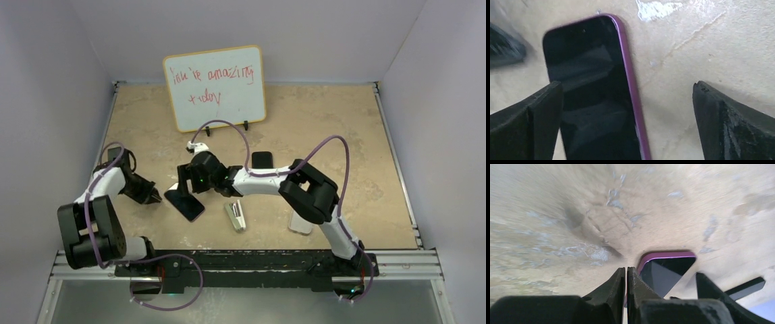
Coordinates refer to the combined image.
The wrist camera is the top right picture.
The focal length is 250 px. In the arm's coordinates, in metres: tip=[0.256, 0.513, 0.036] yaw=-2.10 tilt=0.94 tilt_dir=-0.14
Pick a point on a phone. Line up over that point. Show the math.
Phone: at (592, 86)
Going straight down, the gripper lands at: (643, 81)
Offset right in the image ≈ -0.036 m
Offset up in the image ≈ -0.005 m
Image right, in the arm's axes = (cos(yaw), sin(yaw)) = (cos(-2.10), sin(-2.10)) = (-0.505, -0.863)
Image up, in the arm's axes = (-sin(yaw), cos(yaw)) = (0.863, -0.505)
Move = offset right · image right + offset up · image up = -0.036 · (-0.505, -0.863) + (-0.005) · (0.863, -0.505) = (0.014, 0.034) m
Target = tip + move = (0.256, 0.513) + (0.014, 0.034) = (0.270, 0.547) m
Length of the move = √(0.014² + 0.034²) = 0.037 m
Lined up before the move (within 0.02 m)? 0.037 ≥ 0.02, so no
